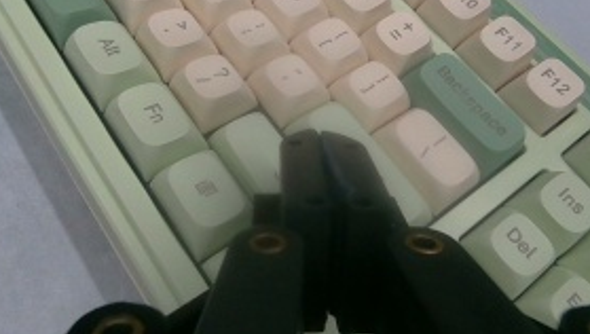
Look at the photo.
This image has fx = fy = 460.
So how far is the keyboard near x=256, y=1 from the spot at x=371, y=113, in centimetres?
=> That's roughly 5.1 centimetres.
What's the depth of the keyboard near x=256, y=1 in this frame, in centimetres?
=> Estimated at 14.0 centimetres.
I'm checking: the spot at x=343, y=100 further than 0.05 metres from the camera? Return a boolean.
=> true
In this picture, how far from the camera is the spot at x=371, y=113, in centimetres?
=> Estimated at 12.5 centimetres.
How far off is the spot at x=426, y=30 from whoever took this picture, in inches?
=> Depth: 5.4 inches.
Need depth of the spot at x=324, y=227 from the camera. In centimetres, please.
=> It's about 7.8 centimetres away.
